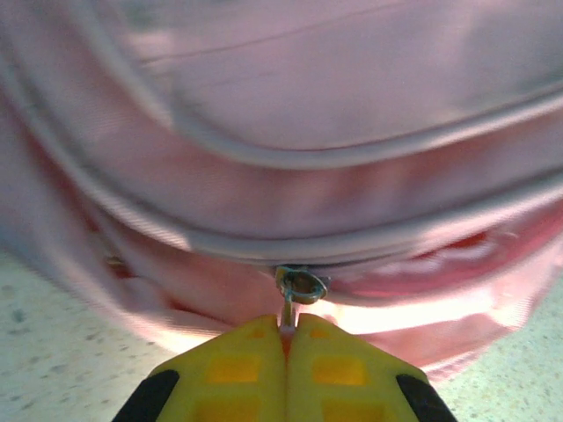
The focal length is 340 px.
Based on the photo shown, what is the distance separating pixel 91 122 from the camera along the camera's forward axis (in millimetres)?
99

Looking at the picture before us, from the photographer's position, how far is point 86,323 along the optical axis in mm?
152

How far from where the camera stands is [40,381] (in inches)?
5.69

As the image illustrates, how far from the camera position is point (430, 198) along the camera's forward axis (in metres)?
0.104

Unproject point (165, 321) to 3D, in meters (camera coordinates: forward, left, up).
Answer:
(0.121, 0.041, -0.039)

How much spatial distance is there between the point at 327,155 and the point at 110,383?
5.64 inches

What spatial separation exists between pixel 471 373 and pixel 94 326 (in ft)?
0.801

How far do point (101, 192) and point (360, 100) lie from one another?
0.263 ft

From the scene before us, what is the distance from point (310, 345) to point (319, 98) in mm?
65

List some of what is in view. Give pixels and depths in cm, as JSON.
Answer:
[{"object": "bag", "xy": [352, 105], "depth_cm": 9.6}]

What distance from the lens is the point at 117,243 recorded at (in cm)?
11.7

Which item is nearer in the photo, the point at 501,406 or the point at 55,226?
the point at 55,226

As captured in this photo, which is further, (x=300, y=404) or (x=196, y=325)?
(x=196, y=325)

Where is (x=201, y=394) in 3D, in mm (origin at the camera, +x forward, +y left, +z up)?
(59, 14, -32)

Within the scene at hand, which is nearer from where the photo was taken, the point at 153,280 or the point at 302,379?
the point at 302,379

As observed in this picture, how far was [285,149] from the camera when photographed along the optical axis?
0.097 m

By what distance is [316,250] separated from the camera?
0.338 ft

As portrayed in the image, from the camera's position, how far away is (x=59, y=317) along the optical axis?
0.148m
